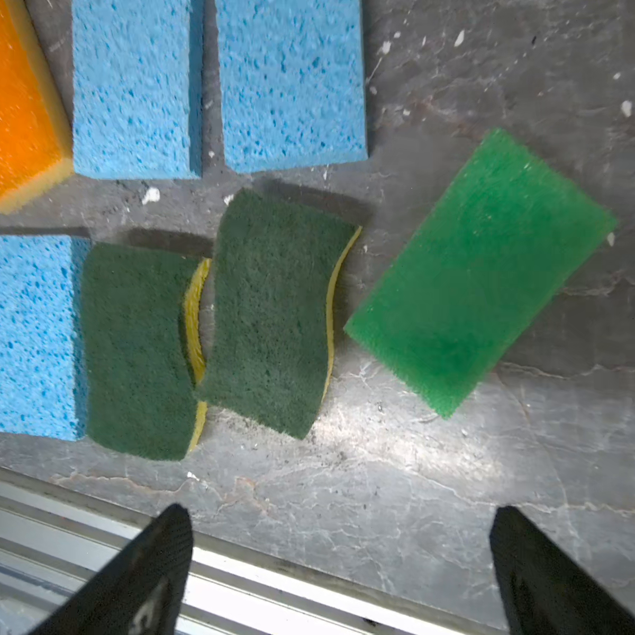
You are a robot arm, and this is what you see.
[request] In a selfie-style mirrored version of this photo, is the bright-green-topped sponge seen at (x=479, y=275) on the left side?
[reply] yes
[request] Suppose an object were set at the exact midpoint of the bright-green-topped sponge seen at (x=479, y=275) and the dark-green scourer. Would it show up left of the bright-green-topped sponge seen at (x=479, y=275) in the image?
[reply] yes
[request] Which side edge of the image does the light-blue sponge seen at (x=28, y=336) fail to be nearer to than the dark-green scourer, left or right?
[reply] right
[request] If a right-to-left scan line sweeps across the photo, does it pass the gripper before or after the light-blue sponge seen at (x=28, y=336)?
[reply] before
